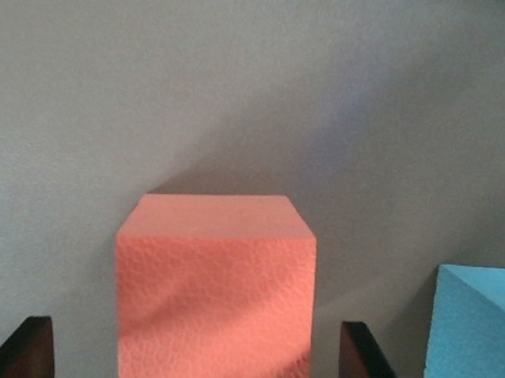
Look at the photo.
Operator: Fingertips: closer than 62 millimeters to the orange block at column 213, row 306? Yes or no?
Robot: Yes.
